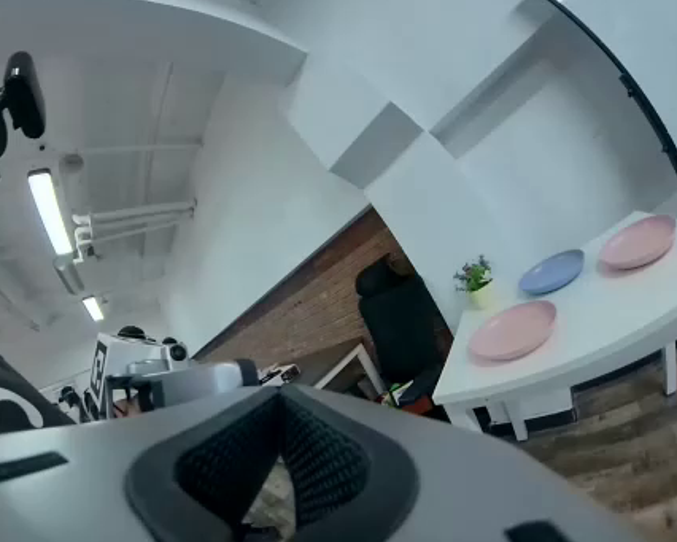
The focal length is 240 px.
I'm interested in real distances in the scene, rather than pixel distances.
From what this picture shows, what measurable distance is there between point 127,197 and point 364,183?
260.2cm

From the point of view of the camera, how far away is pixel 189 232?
8.661 feet

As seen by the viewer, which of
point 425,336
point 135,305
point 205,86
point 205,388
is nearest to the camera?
point 205,388

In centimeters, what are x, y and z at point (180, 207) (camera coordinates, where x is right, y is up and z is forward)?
(-174.6, 73.2, 228.2)

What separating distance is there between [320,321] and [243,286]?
0.865 meters

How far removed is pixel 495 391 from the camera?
0.488 m

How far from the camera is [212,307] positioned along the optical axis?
2.848m

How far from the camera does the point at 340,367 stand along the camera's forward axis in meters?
1.499

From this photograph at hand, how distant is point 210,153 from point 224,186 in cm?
39.9

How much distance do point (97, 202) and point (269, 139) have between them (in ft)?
6.852

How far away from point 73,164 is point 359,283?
7.429 ft

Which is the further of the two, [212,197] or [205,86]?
[212,197]

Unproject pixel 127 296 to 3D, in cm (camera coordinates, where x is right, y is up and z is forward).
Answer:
(-406.1, -51.7, 358.3)

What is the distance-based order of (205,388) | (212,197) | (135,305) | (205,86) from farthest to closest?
(135,305)
(212,197)
(205,86)
(205,388)

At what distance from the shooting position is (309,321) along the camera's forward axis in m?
2.042

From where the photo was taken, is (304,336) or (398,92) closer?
(398,92)

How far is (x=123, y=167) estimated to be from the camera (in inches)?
65.79

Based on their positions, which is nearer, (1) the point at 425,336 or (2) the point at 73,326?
(1) the point at 425,336

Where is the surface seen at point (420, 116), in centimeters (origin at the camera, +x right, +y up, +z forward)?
(38.6, 67.4, 97.6)

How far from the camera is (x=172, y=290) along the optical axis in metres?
3.773

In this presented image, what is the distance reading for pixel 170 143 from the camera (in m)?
1.798

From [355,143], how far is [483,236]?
664 mm

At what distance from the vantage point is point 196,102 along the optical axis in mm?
1631
